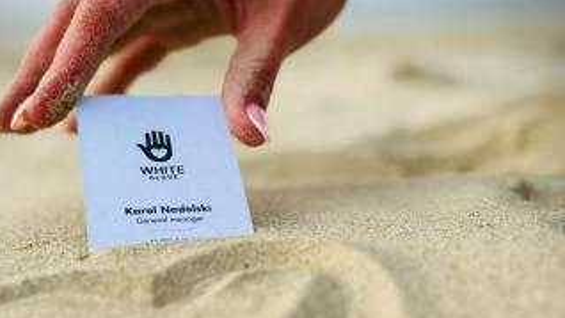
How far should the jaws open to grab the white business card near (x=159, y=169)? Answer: 2.0 inches.
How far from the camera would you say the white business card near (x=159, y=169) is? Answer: 14.5 inches.
